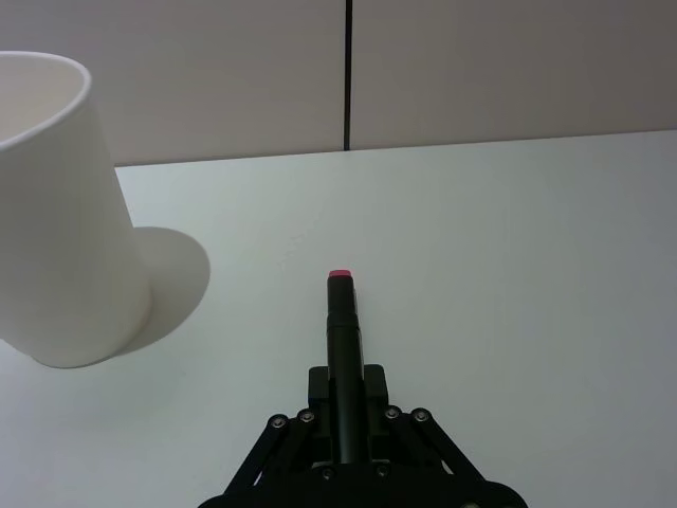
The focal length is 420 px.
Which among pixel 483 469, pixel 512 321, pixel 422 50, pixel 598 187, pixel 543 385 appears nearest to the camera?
pixel 483 469

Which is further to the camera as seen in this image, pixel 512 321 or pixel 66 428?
pixel 512 321

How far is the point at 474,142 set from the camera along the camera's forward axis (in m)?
0.332

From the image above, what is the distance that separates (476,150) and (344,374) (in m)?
0.235

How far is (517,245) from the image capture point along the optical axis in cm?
26.6

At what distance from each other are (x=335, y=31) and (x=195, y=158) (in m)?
0.136

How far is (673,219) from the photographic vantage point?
28.6 cm

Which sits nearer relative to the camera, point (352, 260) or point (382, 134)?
point (352, 260)

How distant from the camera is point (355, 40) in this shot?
0.876ft

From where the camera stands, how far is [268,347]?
8.57 inches

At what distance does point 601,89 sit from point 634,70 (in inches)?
0.92

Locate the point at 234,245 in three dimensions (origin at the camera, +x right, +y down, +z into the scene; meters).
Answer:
(-0.062, -0.006, 0.255)

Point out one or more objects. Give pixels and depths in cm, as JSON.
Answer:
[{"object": "dark stick", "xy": [342, 318], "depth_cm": 17.7}]

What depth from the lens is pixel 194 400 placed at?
0.200 m

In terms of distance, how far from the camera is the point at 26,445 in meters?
0.186

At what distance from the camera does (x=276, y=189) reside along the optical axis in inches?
11.36

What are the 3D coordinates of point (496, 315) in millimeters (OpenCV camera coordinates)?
(90, 34, 233)

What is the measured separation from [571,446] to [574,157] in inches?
8.99
